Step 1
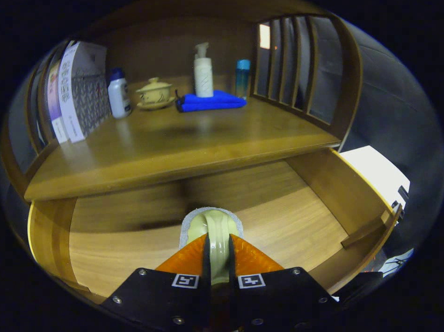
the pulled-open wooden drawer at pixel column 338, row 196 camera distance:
20.5 cm
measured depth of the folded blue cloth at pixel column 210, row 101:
27.5 cm
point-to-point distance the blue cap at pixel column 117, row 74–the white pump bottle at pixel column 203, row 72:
19.3 cm
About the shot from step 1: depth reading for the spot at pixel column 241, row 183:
27.4 cm
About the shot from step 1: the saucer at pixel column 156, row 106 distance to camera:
27.4 cm
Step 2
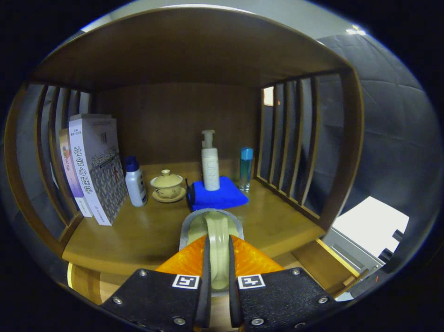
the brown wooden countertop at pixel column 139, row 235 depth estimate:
22.7 cm
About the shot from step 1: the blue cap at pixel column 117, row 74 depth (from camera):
19.1 cm
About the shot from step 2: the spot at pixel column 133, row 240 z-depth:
21.2 cm
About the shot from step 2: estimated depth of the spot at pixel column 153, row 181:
34.6 cm
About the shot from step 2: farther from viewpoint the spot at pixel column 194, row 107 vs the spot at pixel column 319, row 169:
the spot at pixel column 319, row 169
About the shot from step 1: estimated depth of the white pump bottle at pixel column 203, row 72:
28.7 cm
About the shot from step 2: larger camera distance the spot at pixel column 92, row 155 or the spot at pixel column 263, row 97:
the spot at pixel column 263, row 97
